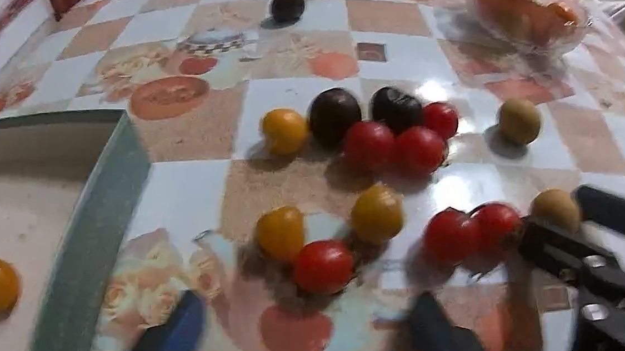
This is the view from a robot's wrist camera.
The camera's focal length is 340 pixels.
how wide is the red tomato, more than 1 centimetre? True or false?
True

Work out how far the grey-green box at (93, 235) is from the red tomato at (321, 266). In cm, please. Use a full sentence.
The straight-line distance between the grey-green box and the red tomato is 8.5 centimetres.

